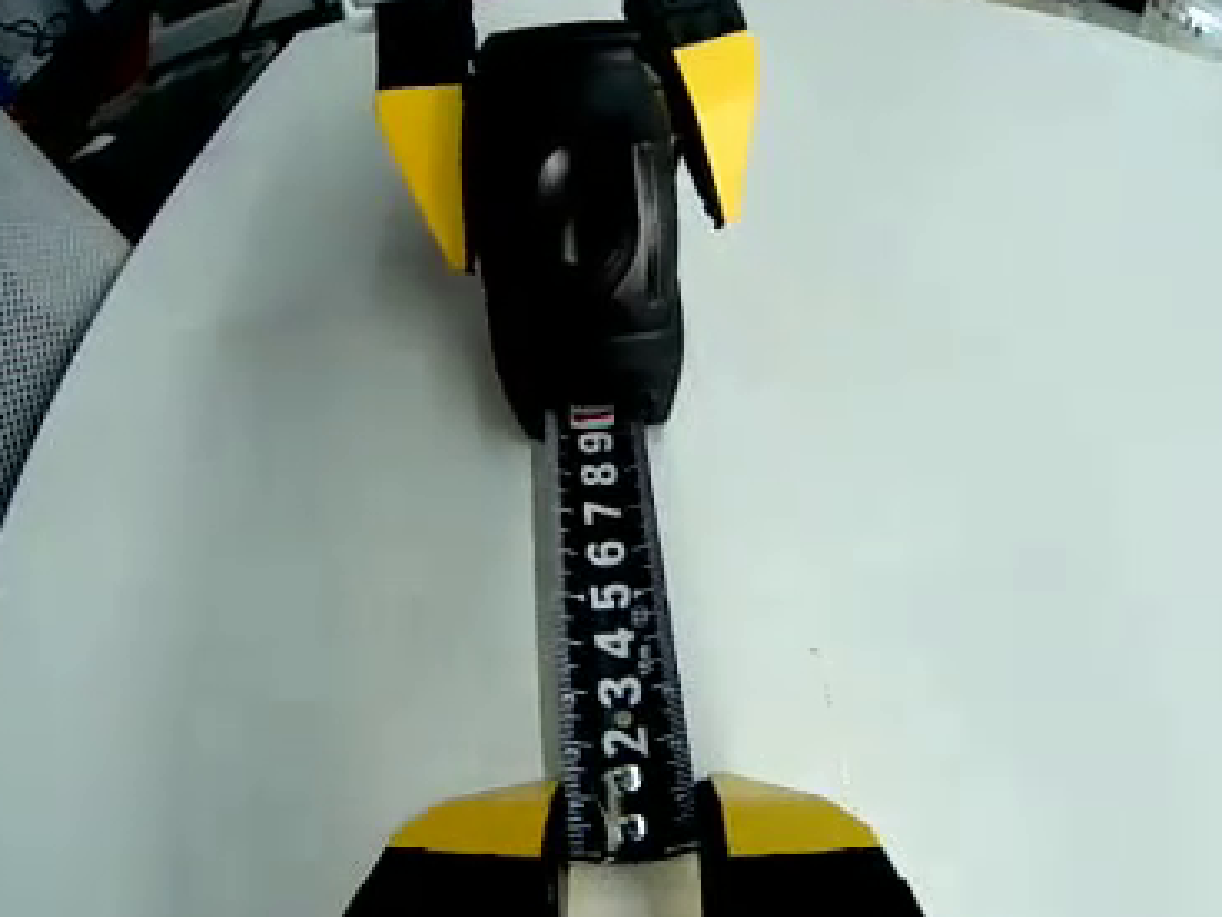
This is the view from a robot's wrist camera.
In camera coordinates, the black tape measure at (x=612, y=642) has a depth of 12.7 cm.
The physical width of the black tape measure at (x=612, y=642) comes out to 2.2 cm.
